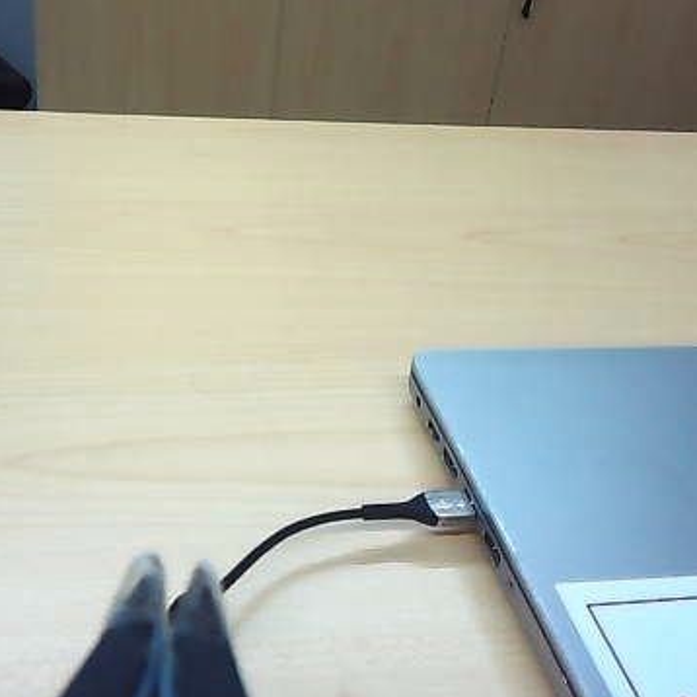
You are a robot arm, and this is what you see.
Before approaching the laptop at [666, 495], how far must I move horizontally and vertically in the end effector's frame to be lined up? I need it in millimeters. 157 mm right and 157 mm down.
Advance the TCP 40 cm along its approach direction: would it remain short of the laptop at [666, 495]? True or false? False.
